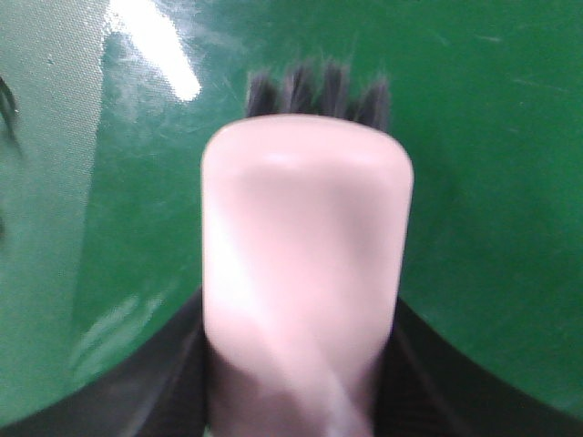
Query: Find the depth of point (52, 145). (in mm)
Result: Point (52, 145) lies at roughly 222 millimeters from the camera.
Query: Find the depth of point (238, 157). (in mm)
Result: Point (238, 157) lies at roughly 84 millimeters from the camera.
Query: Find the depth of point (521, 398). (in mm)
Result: Point (521, 398) lies at roughly 71 millimeters from the camera.
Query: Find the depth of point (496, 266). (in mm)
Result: Point (496, 266) lies at roughly 231 millimeters from the camera.
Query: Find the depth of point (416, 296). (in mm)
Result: Point (416, 296) lies at roughly 237 millimeters from the camera.
